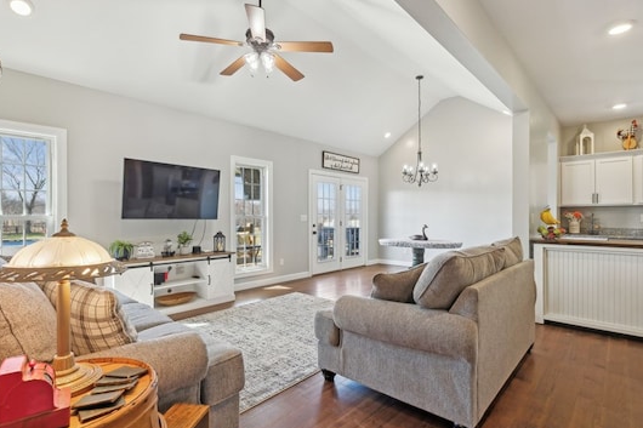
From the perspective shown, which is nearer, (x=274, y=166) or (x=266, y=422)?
(x=266, y=422)

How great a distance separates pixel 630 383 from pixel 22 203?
5560mm

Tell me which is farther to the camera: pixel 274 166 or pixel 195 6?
pixel 274 166

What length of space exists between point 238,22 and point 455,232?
544cm

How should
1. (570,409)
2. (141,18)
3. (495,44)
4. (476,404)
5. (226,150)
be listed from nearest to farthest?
(476,404) < (570,409) < (495,44) < (141,18) < (226,150)

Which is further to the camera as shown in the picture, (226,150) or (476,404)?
(226,150)

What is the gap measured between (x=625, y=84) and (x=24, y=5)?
5982 millimetres

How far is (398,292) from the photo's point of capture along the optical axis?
6.84ft

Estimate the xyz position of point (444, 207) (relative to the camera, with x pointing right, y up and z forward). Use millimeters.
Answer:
(2561, 119, 7080)

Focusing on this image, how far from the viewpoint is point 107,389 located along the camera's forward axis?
965mm

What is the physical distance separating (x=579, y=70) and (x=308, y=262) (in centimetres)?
474

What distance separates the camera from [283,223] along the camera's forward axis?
5969 millimetres

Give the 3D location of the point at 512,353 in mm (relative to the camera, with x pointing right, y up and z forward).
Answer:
(1315, -963, 2323)

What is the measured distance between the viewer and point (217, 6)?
3.38 m

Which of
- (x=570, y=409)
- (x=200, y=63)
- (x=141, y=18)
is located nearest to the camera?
(x=570, y=409)

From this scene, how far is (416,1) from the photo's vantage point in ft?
6.28

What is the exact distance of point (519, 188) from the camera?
362 centimetres

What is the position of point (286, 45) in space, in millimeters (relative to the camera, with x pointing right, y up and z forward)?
(-294, 1428, 2914)

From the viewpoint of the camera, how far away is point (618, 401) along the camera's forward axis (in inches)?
84.1

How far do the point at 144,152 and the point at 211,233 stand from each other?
1.39m

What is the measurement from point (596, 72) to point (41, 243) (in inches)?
187

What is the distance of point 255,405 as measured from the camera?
6.97 ft

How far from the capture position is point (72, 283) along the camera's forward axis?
144cm
